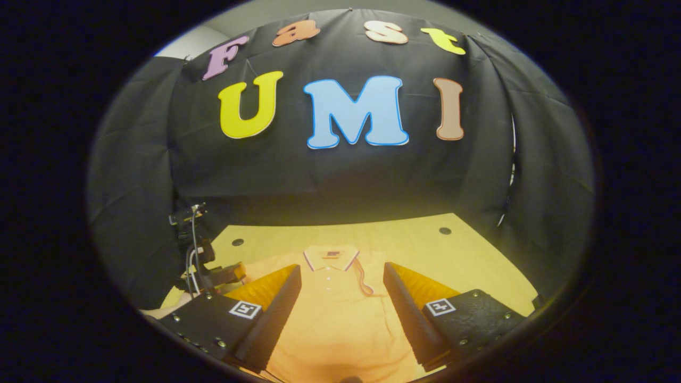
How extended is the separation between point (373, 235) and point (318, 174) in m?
0.320

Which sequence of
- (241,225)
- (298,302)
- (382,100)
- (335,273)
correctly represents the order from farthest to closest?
(241,225) > (382,100) > (335,273) > (298,302)

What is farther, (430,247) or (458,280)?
(430,247)

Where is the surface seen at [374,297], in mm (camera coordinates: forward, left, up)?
(336, -81, -276)

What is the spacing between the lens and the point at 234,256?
47.1cm

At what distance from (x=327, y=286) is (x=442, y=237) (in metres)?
0.450

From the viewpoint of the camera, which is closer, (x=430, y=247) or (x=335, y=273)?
(x=335, y=273)

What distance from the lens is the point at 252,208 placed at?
64.6cm

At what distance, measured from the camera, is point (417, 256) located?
464 millimetres

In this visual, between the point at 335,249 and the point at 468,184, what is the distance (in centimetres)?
64.2

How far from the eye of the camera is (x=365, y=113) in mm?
496

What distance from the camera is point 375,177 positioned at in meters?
0.601

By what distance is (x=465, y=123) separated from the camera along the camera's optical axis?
48.8 centimetres

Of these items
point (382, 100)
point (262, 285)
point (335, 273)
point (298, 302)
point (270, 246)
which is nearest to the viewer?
point (262, 285)

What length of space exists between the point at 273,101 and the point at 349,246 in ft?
2.062

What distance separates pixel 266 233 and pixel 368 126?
59.2 cm

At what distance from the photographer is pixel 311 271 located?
0.431 metres

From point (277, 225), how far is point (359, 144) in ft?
1.630

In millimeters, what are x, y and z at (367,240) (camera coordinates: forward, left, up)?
(571, -94, -177)

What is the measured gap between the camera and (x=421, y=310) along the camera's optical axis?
6.8cm

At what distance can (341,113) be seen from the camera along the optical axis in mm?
499

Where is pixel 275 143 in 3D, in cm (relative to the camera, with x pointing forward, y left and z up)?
(54.7, 23.1, 21.1)

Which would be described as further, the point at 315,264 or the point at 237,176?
the point at 237,176
